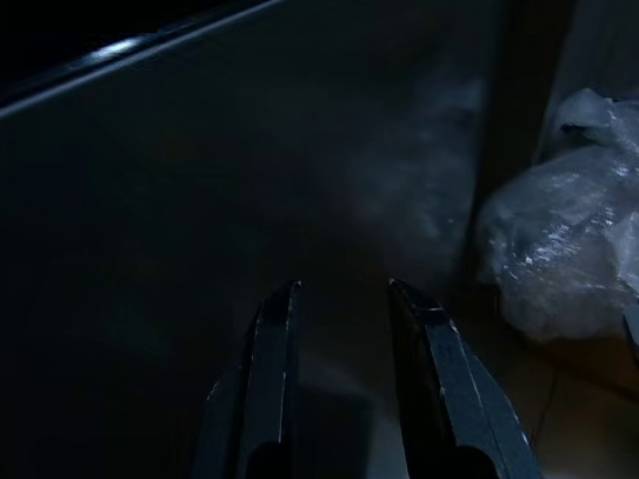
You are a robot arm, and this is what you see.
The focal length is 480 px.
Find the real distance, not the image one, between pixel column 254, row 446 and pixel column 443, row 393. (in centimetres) Approx. 3.0 centimetres
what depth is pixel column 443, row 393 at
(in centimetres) Approx. 7.5 centimetres
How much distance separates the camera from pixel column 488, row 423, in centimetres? Approx. 7.0 centimetres
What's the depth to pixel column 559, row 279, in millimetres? Approx. 585 millimetres
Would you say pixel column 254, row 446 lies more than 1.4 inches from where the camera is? Yep
